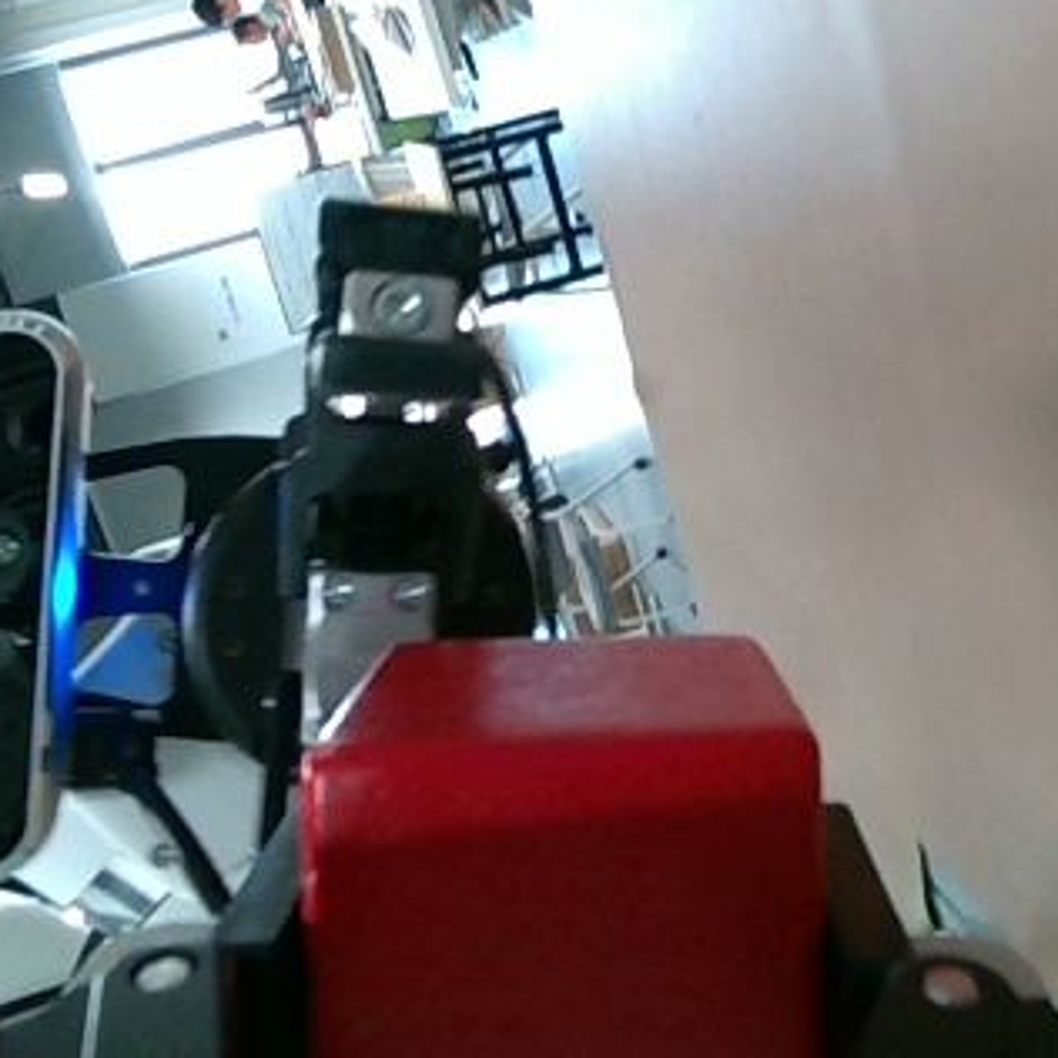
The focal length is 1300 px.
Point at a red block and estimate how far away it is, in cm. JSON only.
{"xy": [567, 838], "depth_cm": 12.9}
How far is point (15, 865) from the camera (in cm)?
26.4
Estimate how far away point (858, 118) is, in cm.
62.6
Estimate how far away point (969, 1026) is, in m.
0.108
